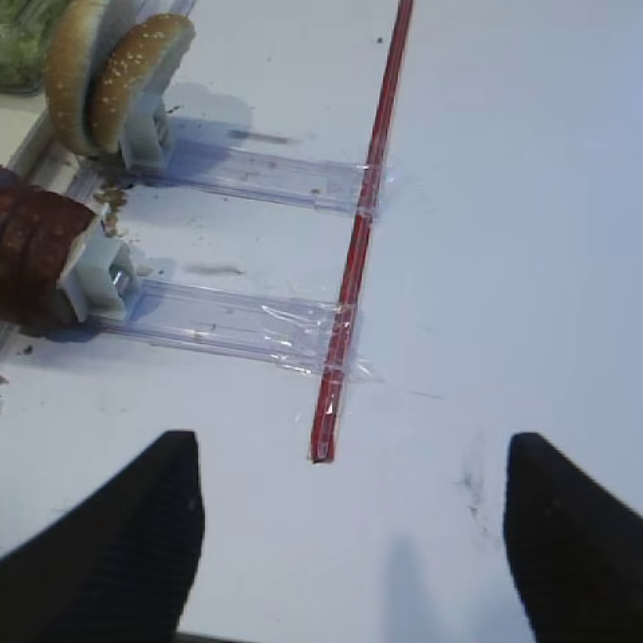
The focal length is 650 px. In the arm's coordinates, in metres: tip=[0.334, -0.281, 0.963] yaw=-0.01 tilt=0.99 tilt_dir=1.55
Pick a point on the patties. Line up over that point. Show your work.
Patties: pixel (10, 247)
Spot straight below the gripper: (337, 635)
Error right in the image ≈ -0.144 m
Error up in the image ≈ 0.142 m
Image right, in the arm's axes = (cos(yaw), sin(yaw)) = (cos(-0.01), sin(-0.01)) = (1.000, -0.010)
Image up, in the arm's axes = (-sin(yaw), cos(yaw)) = (0.010, 1.000)
Move = error right · image right + error up · image up = -0.144 · (1.000, -0.010) + 0.142 · (0.010, 1.000) = (-0.143, 0.143) m
Target = tip + move = (0.334, -0.281) + (-0.143, 0.143) = (0.191, -0.138) m
Distance to move = √((-0.143)² + 0.143²) = 0.202 m
Lined up to begin with (within 0.02 m)? 0.202 ≥ 0.02, so no
